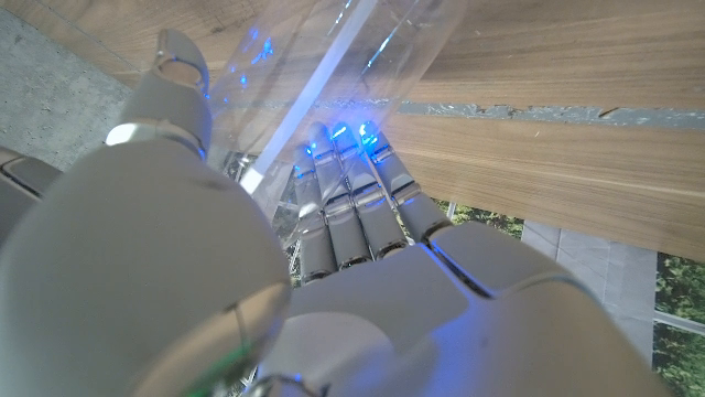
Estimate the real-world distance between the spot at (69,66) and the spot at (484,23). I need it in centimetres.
88.5 centimetres
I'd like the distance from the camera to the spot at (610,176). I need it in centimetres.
23.3 centimetres, roughly.
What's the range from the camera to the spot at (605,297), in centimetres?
Estimated at 33.0 centimetres.
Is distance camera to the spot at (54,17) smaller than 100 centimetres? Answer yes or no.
Yes.
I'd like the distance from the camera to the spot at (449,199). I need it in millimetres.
Approximately 452 millimetres.
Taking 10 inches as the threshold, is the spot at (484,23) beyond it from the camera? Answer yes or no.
No.
